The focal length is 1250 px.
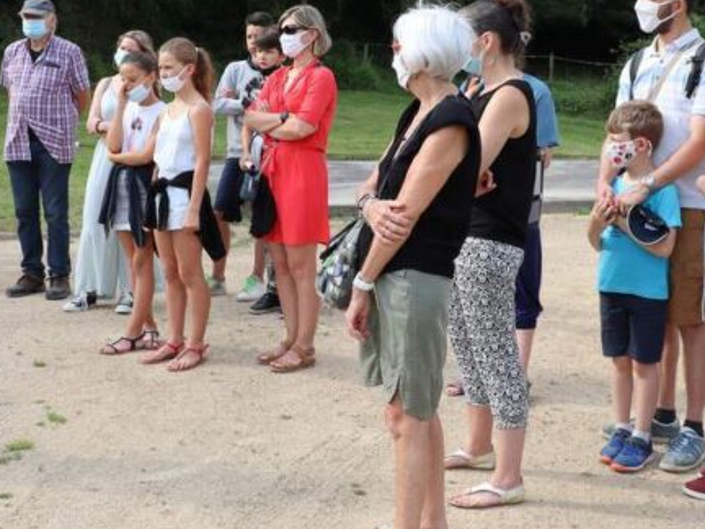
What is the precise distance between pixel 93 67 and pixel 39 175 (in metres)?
23.2

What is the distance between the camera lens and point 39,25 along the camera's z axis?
8446 mm

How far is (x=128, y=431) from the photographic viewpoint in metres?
5.73

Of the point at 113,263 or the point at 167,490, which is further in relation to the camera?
the point at 113,263

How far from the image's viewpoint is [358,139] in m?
20.3

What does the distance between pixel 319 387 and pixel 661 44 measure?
8.01ft

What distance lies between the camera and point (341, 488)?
5.10m

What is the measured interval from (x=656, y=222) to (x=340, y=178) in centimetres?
972

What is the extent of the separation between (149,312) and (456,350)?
8.88 feet

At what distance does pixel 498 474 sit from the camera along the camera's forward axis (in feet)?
16.4

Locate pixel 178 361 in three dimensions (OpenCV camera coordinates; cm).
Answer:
(-95, 53, 681)

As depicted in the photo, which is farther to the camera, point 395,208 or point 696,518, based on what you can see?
point 696,518

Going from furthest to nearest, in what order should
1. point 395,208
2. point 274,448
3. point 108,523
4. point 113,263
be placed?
point 113,263, point 274,448, point 108,523, point 395,208

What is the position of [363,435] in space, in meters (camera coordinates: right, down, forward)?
(0.05, 0.79, 5.79)

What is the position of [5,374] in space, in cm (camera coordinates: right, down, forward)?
(-186, 59, 659)

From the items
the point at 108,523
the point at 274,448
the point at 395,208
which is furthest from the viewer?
the point at 274,448

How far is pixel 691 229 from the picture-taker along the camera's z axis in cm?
538

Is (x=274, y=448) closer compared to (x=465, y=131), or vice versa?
(x=465, y=131)

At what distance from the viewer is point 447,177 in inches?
152

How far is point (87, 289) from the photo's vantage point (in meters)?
8.21

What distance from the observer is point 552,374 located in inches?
276

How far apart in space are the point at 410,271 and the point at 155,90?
4.14 m

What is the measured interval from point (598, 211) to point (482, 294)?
843mm
